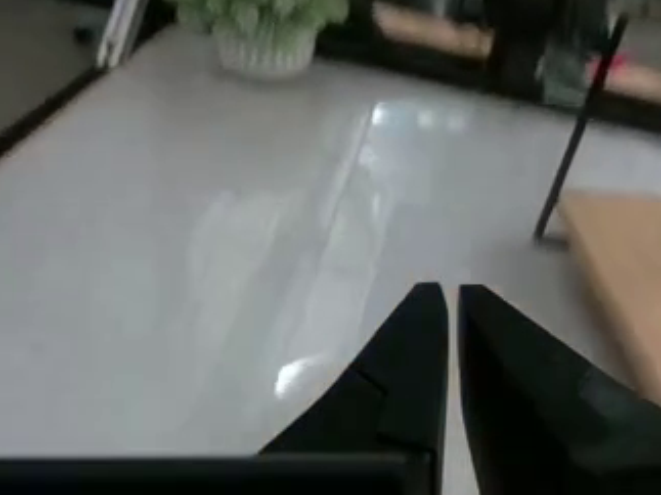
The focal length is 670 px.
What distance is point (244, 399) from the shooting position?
365 millimetres

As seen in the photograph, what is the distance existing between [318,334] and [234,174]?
0.169m

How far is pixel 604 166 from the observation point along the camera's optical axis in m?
0.598

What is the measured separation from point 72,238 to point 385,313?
0.207 meters

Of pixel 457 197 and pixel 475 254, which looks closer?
pixel 475 254

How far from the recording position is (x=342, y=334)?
1.336 feet

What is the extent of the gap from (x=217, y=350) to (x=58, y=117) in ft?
0.909

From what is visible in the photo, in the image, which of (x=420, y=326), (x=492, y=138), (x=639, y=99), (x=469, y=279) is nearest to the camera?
(x=420, y=326)

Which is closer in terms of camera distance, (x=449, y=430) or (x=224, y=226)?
(x=449, y=430)

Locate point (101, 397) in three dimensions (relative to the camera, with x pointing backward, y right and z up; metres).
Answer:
(-0.358, -0.115, -0.076)

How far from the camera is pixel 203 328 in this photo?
15.77 inches

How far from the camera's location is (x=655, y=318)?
14.97 inches

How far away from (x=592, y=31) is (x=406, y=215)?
30.9 cm

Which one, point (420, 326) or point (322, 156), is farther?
point (322, 156)

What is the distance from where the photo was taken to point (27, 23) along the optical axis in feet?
8.614

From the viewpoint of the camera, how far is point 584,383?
0.228ft

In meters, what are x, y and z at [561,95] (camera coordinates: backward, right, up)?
(-0.657, 0.238, 0.157)

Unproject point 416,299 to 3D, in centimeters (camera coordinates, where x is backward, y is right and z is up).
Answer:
(-9.8, 1.3, -0.8)

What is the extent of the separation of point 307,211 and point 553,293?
0.186 m

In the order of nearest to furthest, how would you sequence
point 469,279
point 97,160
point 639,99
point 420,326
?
point 420,326 → point 469,279 → point 97,160 → point 639,99

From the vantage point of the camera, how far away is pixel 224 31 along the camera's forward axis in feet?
1.919

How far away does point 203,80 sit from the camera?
2.053 feet

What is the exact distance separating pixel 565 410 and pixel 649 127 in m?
0.687
